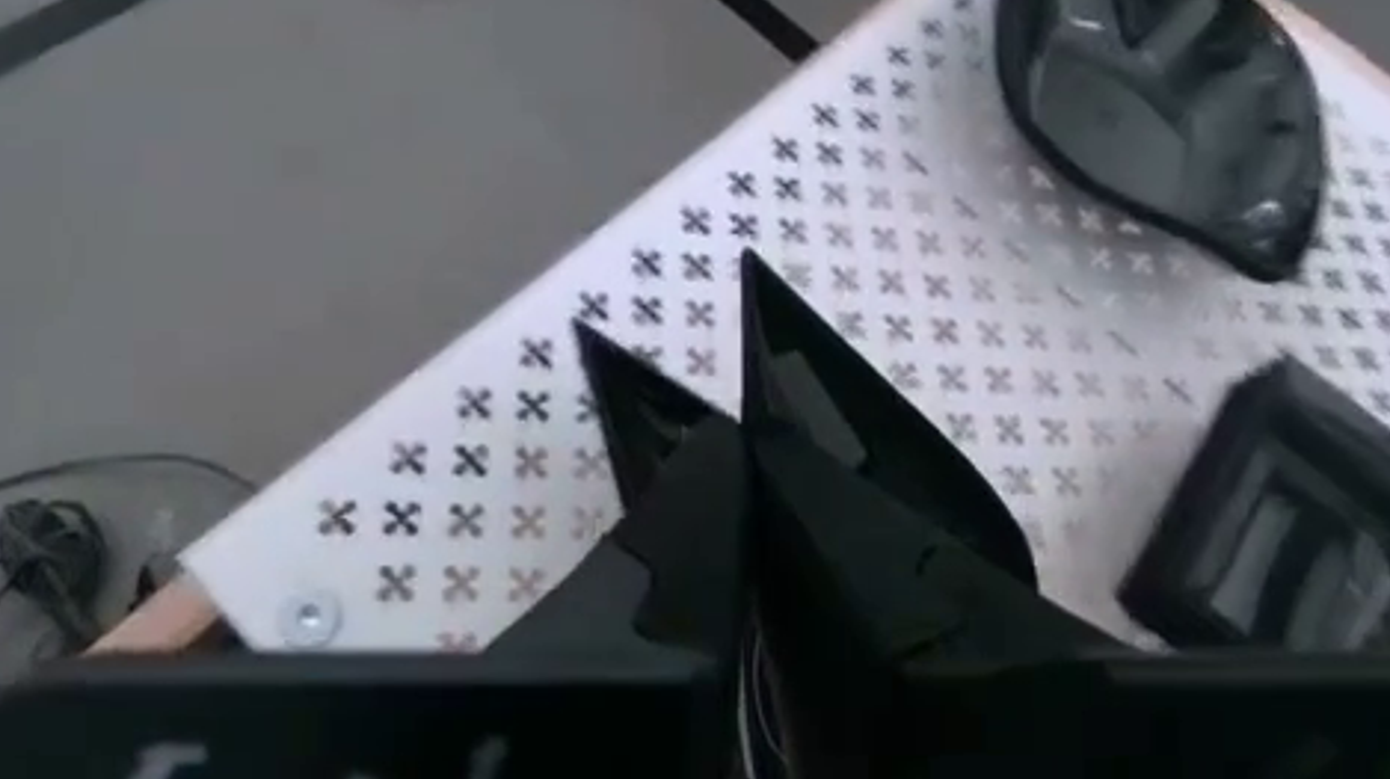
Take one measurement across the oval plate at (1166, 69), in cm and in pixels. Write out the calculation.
True size ≈ 8.2 cm
Edge pixels: (996, 1), (1322, 171)
Apparent size = √((1322 - 996)² + (171 - 1)²) = 368 px
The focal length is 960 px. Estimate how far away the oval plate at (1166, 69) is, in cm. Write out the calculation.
Distance = focal length × true size / apparent size = 960 × 8.2 / 368 = 21.4 cm
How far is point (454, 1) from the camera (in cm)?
147.0
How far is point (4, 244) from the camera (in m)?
1.146
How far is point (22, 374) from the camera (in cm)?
108.3
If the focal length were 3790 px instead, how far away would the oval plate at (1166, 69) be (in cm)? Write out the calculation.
Distance = focal length × true size / apparent size = 3790 × 8.2 / 368 = 84.5 cm
